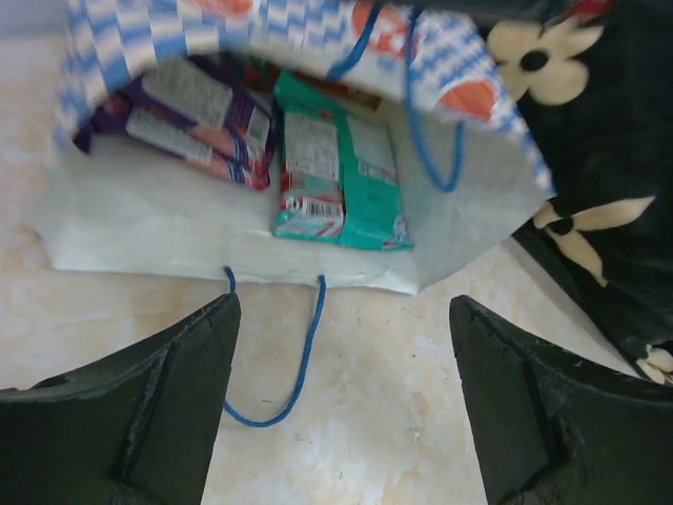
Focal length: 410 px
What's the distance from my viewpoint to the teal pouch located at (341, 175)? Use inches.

14.4 inches.

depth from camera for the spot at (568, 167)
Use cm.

41.9 centimetres.

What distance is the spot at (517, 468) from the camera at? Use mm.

90 millimetres.

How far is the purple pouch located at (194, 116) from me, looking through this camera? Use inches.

12.0 inches.

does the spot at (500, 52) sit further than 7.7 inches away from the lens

Yes.

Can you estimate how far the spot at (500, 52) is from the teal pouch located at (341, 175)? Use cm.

20.9 centimetres.

